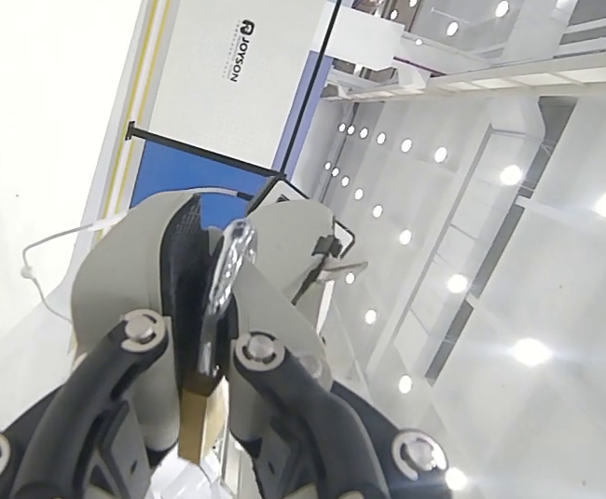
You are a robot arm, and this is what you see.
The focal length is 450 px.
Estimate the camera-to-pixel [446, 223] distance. 11.13m
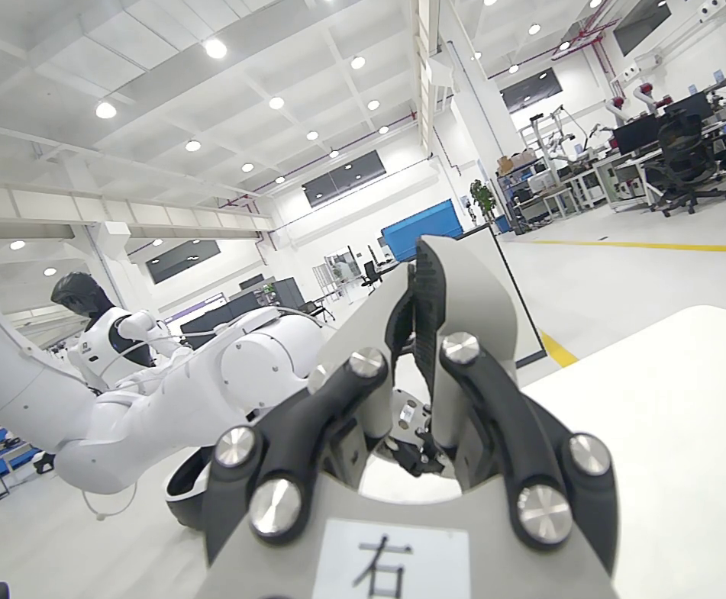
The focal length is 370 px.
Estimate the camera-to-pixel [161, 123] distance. 4.94m
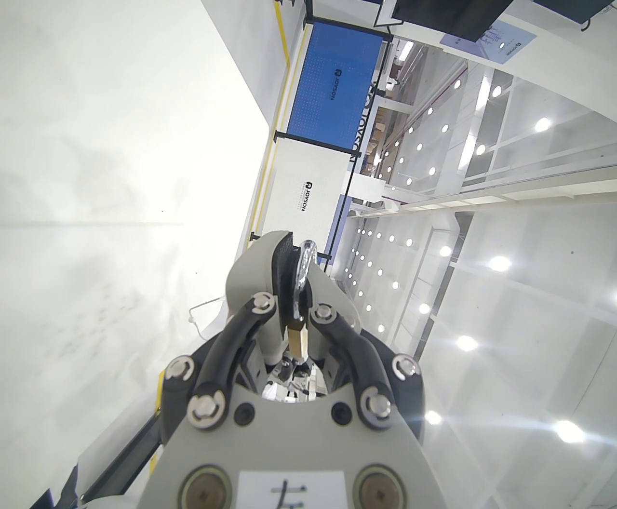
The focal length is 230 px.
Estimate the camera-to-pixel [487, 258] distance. 7.68m
